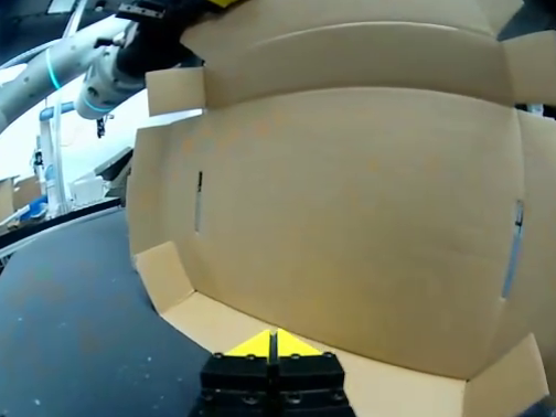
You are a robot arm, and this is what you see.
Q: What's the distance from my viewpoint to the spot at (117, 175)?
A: approx. 181 cm
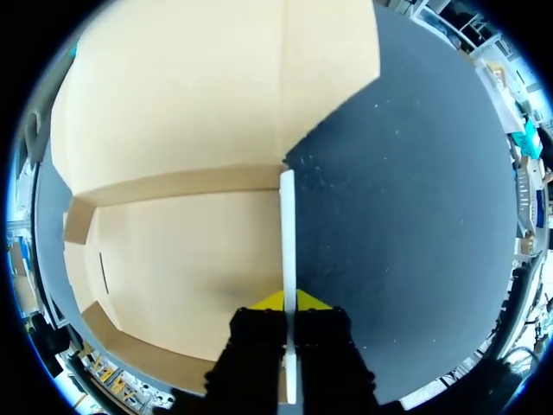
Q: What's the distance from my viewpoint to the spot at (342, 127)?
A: approx. 11 cm
